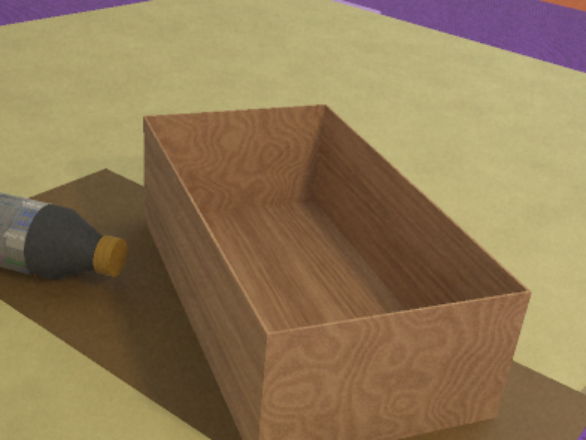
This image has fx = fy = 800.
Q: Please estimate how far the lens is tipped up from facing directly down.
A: About 61°.
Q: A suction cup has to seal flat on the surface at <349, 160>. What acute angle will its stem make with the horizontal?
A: About 0°.
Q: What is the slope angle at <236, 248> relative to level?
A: About 0°.
